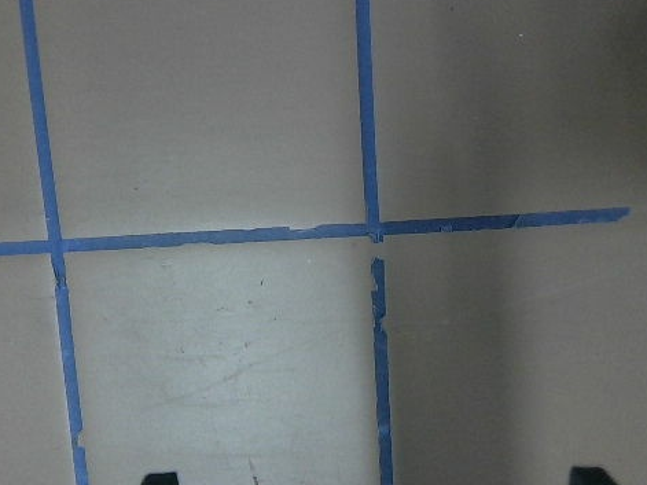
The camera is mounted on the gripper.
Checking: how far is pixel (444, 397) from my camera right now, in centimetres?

47.9 cm

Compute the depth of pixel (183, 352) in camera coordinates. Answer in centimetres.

47.8 cm

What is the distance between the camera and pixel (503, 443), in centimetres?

48.2 cm

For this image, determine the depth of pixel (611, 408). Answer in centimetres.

47.7 cm

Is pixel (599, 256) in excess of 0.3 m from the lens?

Yes

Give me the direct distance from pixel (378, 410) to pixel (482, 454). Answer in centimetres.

8.7 cm

